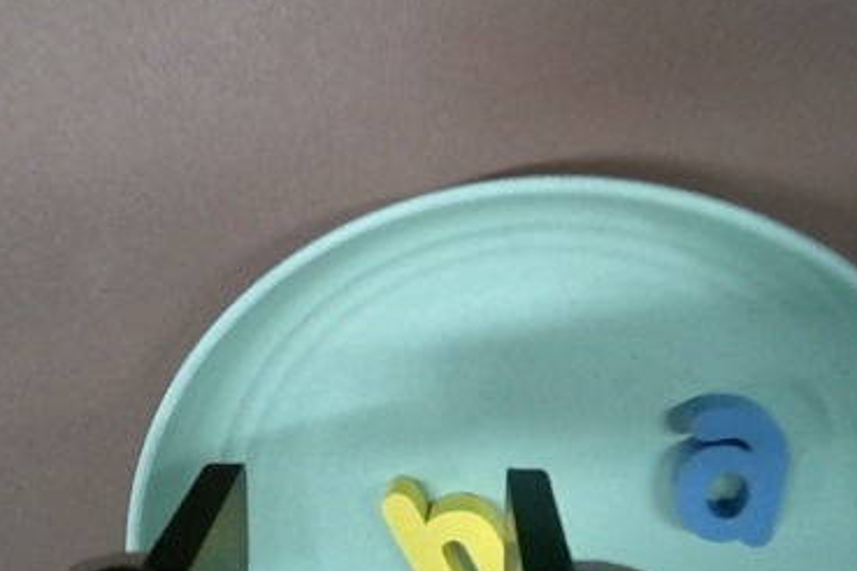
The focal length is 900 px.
vertical TCP jog to the green plate seen at (472,333) in wrist frame: up 2.7 cm
jaw tips to the green plate seen at (472,333) forward along the gripper's axis: 5.1 cm
